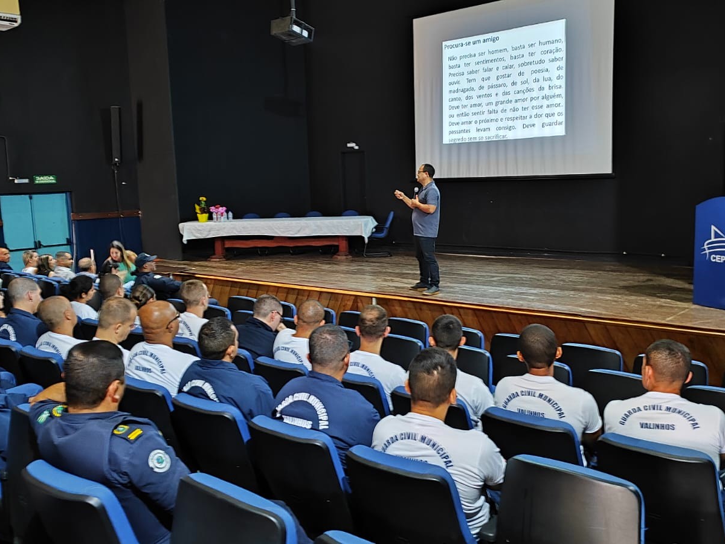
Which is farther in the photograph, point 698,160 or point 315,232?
point 315,232

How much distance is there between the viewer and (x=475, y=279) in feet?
26.3

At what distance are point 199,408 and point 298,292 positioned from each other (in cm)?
528

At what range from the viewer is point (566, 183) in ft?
32.5

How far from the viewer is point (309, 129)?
13238mm

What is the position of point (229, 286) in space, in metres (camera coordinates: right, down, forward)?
(-1.73, 0.19, 8.72)

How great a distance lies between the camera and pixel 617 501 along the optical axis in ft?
5.76

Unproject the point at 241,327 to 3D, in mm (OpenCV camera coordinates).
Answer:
(-782, 358, 4305)

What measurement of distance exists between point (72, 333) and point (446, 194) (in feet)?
25.8

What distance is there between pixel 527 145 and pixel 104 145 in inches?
302

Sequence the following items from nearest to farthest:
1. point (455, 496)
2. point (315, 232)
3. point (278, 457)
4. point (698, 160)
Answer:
point (455, 496) → point (278, 457) → point (698, 160) → point (315, 232)

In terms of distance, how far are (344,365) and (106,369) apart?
3.33 feet

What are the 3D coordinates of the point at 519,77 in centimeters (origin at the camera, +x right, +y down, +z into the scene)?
(234, -288, 976)

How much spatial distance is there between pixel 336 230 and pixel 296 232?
0.68 m

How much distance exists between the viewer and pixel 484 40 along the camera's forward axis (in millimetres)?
10163

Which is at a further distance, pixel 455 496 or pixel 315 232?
pixel 315 232

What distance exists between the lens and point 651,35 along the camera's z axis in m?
8.93

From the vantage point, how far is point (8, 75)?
11.5 m

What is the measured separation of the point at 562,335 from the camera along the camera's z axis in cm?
561

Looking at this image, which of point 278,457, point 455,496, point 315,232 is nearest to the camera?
point 455,496

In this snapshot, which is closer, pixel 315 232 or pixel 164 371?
pixel 164 371

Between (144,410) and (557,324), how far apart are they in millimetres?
3771

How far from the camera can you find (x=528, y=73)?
965cm
